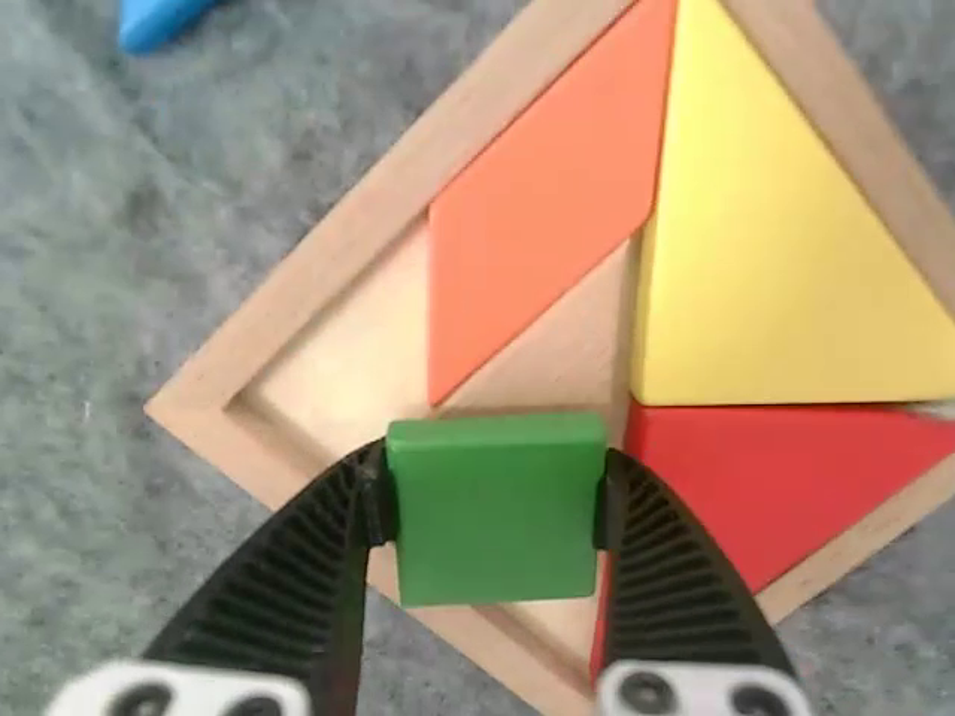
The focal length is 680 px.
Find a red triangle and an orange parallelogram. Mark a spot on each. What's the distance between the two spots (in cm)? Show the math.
Red triangle: at (776, 478), depth ~ 12.8 cm
Orange parallelogram: at (545, 196), depth ~ 10.8 cm
Offset across the image ~ 6.7 cm
Depth offset = 12.8 - 10.8 = 2.0 cm
Total distance = sqrt(offset across the image**2 + depth offset**2) = sqrt(6.7**2 + 2.0**2) = 7.0 cm
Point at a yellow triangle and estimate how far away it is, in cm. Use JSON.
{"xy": [761, 254], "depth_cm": 11.3}
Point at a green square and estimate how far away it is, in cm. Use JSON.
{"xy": [496, 509], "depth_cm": 11.5}
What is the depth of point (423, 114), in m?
0.11
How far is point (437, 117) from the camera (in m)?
0.10
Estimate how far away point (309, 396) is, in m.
0.13
